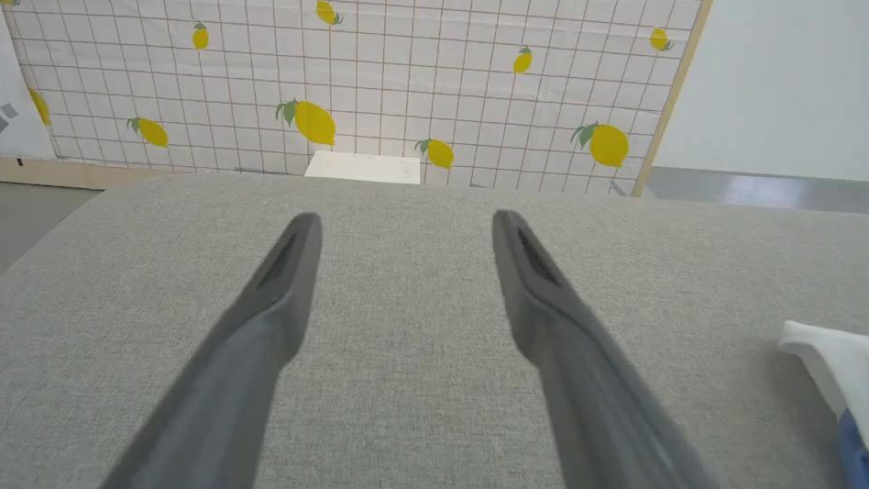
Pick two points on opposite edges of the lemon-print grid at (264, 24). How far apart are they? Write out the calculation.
Real size: about 123.1 cm
Endpoints: (8, 9), (682, 50)
Apparent size = sqrt((682 - 8)^2 + (50 - 9)^2) = 675 px
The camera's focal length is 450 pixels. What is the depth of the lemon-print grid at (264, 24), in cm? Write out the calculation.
Depth = focal length * real size / apparent size = 450 * 123.1 / 675 = 82.1 cm
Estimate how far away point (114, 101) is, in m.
0.896
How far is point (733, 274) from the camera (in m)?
0.303
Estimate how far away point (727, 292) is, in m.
0.287
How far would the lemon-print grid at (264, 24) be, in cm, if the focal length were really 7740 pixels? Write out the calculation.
Depth = focal length * real size / apparent size = 7740 * 123.1 / 675 = 1411.5 cm
